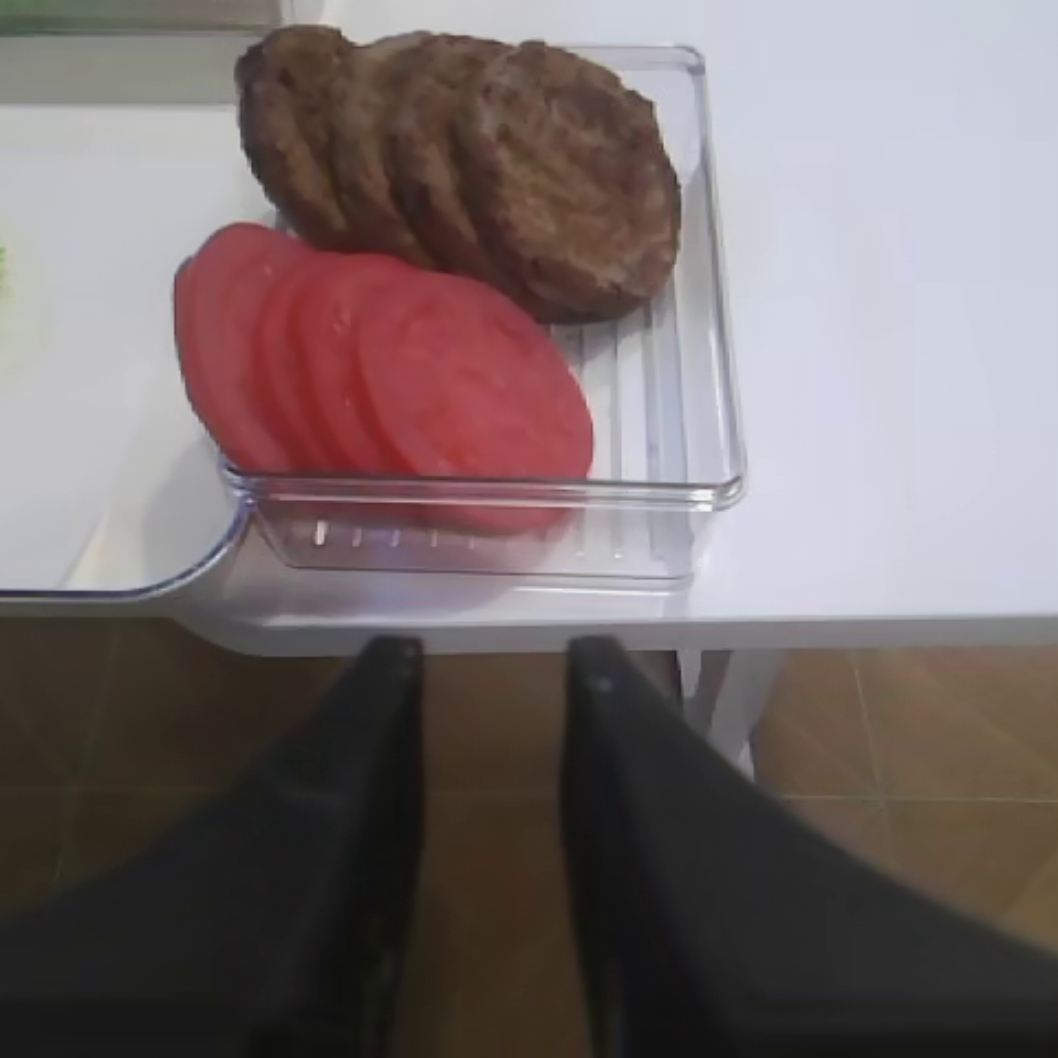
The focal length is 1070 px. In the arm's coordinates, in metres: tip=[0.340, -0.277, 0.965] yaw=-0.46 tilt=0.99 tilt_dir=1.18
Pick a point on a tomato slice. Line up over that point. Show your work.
Tomato slice: pixel (223, 285)
Spot straight below the gripper: (556, 976)
Error right in the image: about -0.078 m
Error up in the image: about 0.152 m
Image right, in the arm's axes = (cos(yaw), sin(yaw)) = (cos(-0.46), sin(-0.46)) = (0.896, -0.444)
Image up, in the arm's axes = (-sin(yaw), cos(yaw)) = (0.444, 0.896)
Move = error right * image right + error up * image up = -0.078 * (0.896, -0.444) + 0.152 * (0.444, 0.896) = (-0.002, 0.171) m
New position = tip + move = (0.340, -0.277) + (-0.002, 0.171) = (0.338, -0.106) m
Length of the move = sqrt((-0.002)^2 + 0.171^2) = 0.171 m
Lined up before moving (within 0.02 m)? 0.171 >= 0.02, so no
